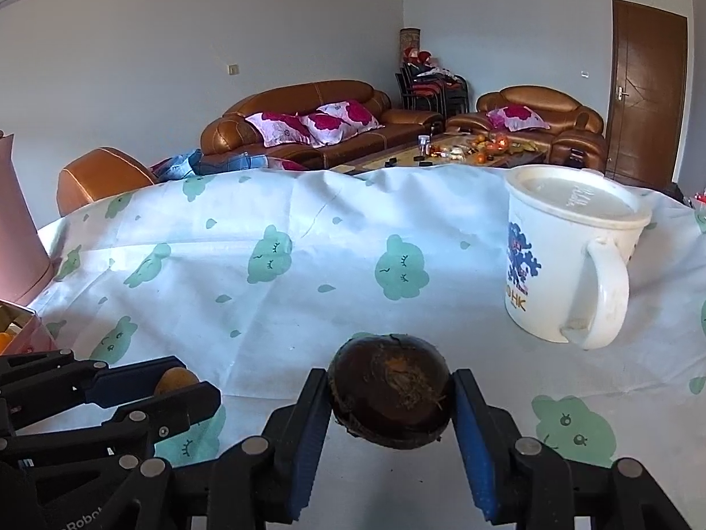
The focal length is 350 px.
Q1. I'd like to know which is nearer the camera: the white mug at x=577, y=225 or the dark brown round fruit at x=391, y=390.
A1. dark brown round fruit

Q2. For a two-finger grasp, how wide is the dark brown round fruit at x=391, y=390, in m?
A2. 0.038

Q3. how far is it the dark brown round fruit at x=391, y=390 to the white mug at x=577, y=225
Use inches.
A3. 5.1

